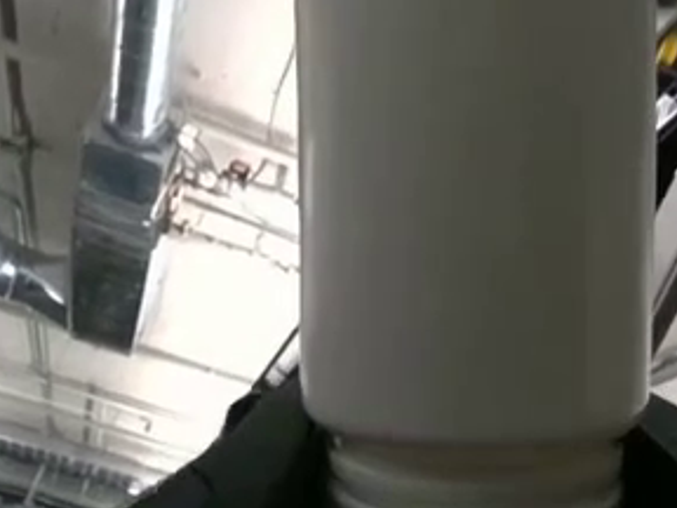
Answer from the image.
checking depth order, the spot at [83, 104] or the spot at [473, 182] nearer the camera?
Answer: The spot at [473, 182].
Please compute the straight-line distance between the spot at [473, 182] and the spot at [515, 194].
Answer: 0.4 centimetres.
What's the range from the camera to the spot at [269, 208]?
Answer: 333.4 centimetres.
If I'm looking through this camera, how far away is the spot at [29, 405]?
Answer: 542.0 centimetres.
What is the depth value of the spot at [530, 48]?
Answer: 7.4 centimetres.
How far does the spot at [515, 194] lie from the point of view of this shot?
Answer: 7.4 centimetres.
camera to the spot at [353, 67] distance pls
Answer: 7.9 centimetres.
